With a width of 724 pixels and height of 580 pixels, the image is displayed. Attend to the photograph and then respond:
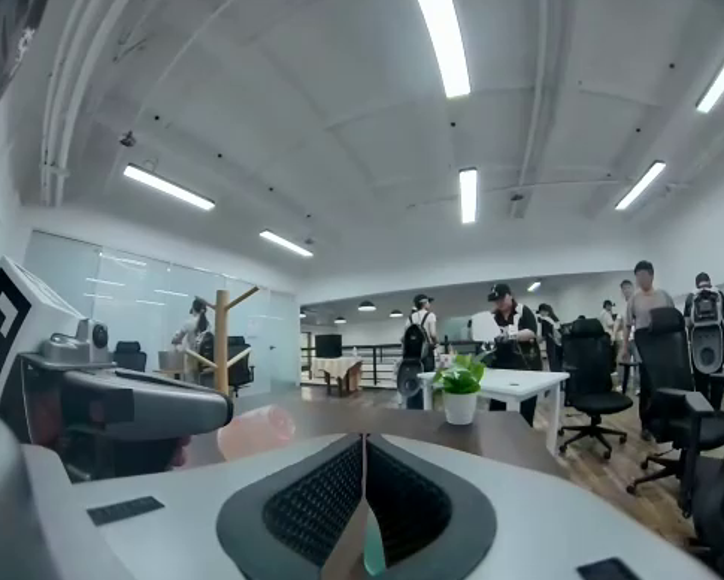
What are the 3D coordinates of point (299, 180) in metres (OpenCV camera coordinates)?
(-1.038, -1.845, 3.602)

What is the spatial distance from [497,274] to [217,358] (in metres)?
4.706

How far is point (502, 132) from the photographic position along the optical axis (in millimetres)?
2468

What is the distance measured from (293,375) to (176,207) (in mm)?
4151

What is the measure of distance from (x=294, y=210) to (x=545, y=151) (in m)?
4.303

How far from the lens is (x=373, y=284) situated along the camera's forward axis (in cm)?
507.3

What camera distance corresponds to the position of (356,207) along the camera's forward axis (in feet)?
14.376

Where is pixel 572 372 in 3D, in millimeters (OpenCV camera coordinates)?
(1866, 671, 1456)

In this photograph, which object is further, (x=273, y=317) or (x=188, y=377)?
(x=273, y=317)

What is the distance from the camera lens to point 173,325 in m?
2.968

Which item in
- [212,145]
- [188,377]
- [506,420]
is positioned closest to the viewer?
[506,420]

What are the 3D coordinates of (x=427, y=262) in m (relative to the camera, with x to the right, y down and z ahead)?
(1.365, -0.595, 4.635)

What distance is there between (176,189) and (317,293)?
12.568ft

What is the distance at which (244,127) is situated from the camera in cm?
251.3

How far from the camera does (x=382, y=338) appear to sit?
19.259 ft

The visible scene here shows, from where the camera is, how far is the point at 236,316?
13.153ft

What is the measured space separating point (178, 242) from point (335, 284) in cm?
339.3

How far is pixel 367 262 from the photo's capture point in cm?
520.5

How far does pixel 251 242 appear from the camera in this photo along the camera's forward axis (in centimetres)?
468.3

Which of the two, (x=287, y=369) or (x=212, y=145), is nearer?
(x=212, y=145)

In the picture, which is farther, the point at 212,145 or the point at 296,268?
the point at 296,268

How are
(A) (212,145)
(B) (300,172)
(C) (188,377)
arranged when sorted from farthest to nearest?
(B) (300,172) → (A) (212,145) → (C) (188,377)

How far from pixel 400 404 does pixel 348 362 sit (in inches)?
49.82
